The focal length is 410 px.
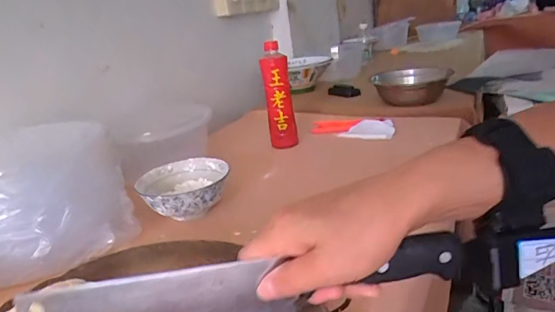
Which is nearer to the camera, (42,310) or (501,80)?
(42,310)

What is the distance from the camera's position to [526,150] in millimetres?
261

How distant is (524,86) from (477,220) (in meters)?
0.894

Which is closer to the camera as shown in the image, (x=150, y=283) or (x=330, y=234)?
(x=330, y=234)

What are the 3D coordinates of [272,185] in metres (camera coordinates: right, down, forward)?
(-0.013, 0.074, 1.041)

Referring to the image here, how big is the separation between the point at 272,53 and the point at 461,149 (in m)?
0.641

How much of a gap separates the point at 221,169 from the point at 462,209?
1.580ft

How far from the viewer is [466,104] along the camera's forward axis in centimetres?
101.1

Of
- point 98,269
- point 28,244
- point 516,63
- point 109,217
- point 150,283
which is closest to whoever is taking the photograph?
point 150,283

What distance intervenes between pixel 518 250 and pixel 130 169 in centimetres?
65.1

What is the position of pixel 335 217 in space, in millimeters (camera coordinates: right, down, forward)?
(34, 36, 245)

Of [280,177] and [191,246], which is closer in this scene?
[191,246]

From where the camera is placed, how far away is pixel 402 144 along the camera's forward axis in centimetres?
92.6

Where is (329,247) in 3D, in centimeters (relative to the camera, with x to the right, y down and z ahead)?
(3.1, 5.3, 24.1)

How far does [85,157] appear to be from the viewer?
60.4 cm

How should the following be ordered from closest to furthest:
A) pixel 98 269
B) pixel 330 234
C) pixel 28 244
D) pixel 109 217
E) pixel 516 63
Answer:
pixel 330 234 < pixel 98 269 < pixel 28 244 < pixel 109 217 < pixel 516 63

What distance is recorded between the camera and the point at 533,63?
100.5cm

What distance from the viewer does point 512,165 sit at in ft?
0.861

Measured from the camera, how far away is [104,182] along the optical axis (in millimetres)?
612

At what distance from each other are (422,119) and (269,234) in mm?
790

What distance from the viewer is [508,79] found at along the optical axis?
1.021m

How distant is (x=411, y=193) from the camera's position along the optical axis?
0.248 m

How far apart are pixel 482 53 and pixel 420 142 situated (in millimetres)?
1892
